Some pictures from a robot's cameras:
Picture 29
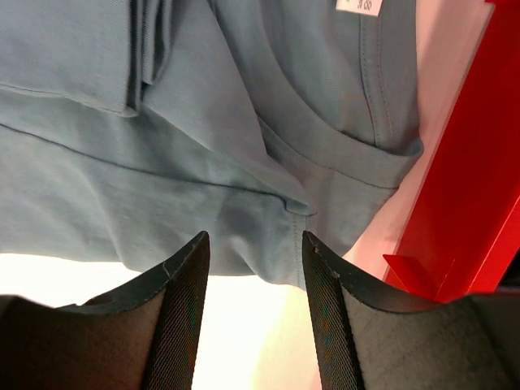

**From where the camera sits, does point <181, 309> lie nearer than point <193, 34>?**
yes

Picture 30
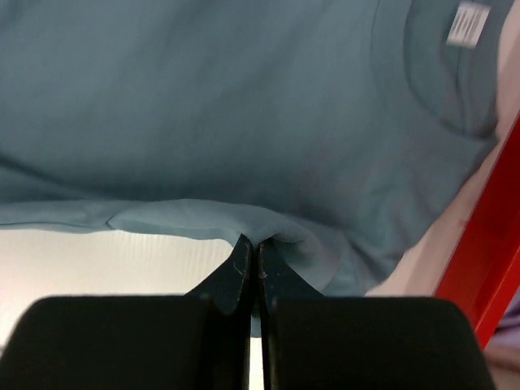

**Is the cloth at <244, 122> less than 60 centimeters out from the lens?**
yes

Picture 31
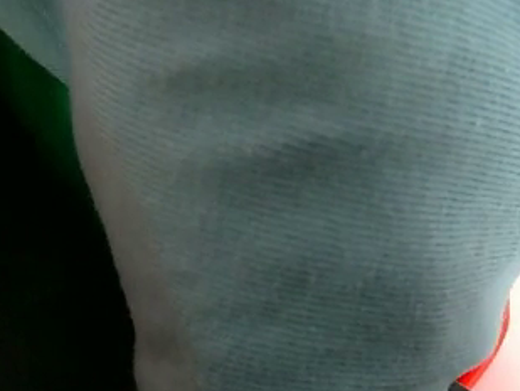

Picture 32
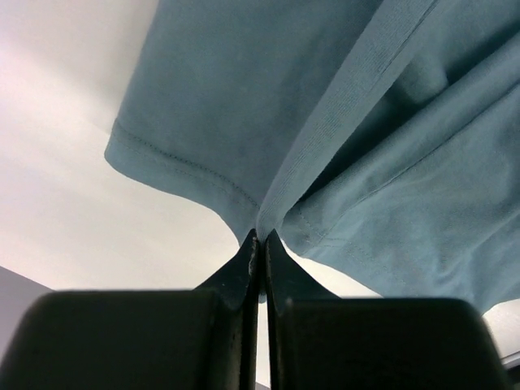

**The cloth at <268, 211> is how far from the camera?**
about 14.7 centimeters

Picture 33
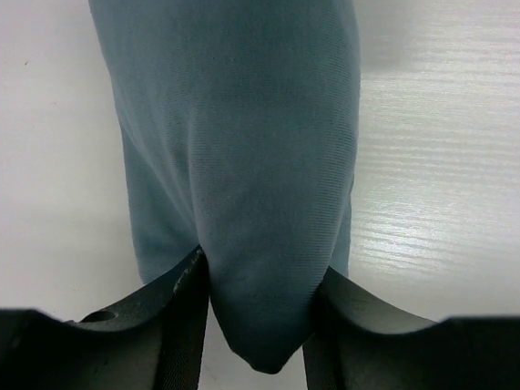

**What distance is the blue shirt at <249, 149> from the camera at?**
about 10.3 centimeters

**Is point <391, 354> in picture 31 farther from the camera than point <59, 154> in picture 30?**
no

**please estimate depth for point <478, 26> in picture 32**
about 12.0 centimeters

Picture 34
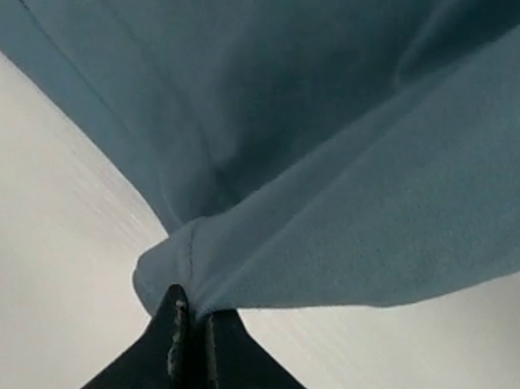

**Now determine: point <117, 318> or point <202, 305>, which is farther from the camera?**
point <117, 318>

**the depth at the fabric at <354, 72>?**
about 21.6 centimeters

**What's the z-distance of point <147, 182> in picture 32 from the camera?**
about 17.1 centimeters

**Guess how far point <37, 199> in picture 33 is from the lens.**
about 19.3 centimeters

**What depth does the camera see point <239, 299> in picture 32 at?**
about 7.3 centimeters

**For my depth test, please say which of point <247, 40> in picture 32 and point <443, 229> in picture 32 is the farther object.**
point <443, 229> in picture 32

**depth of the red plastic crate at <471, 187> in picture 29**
about 14.5 centimeters

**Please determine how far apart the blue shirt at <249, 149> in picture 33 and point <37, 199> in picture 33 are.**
about 15.1 centimeters

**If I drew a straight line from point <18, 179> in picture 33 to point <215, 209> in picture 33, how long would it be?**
about 14.9 centimeters

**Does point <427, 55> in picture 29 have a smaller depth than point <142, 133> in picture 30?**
yes

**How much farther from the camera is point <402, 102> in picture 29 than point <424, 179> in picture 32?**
3.2 centimeters

